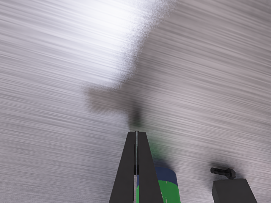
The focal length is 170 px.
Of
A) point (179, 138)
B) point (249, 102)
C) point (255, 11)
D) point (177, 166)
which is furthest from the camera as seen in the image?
point (177, 166)

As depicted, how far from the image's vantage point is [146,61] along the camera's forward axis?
106 mm

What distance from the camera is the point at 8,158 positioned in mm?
186

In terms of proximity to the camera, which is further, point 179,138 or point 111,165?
point 111,165

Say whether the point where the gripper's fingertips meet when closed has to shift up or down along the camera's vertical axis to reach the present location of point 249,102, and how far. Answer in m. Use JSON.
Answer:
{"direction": "up", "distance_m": 0.028}

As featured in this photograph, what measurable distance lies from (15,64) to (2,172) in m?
0.171

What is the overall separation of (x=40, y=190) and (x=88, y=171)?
0.329 feet

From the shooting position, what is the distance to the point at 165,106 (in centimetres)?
13.0

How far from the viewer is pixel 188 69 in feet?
0.357

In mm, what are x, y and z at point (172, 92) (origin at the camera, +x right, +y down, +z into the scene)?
(26, -7, 121)

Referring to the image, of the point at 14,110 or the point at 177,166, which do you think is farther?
the point at 177,166

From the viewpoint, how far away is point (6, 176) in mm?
214

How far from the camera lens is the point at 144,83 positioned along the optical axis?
117 mm

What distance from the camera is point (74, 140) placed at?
6.33 inches

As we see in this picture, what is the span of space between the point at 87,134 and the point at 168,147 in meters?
0.079

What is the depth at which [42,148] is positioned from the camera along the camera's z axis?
17.2cm

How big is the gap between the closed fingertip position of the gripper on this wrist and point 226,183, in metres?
0.142

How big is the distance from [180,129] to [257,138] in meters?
0.071

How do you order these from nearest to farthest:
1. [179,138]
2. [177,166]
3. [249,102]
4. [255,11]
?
[255,11]
[249,102]
[179,138]
[177,166]

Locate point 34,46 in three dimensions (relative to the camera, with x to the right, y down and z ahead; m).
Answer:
(-0.061, -0.033, 0.101)

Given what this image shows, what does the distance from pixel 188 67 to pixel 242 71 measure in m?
0.035

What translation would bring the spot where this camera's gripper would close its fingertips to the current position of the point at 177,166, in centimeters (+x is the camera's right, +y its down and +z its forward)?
(4.5, 4.2, 4.5)

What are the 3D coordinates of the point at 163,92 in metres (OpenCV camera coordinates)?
(0.020, -0.007, 0.121)

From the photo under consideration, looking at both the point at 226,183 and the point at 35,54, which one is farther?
the point at 226,183

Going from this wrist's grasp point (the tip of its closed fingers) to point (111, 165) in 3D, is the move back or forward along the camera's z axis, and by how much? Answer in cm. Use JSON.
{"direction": "forward", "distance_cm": 4.8}

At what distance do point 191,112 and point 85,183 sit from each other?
173 mm

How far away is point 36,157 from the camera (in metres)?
0.182
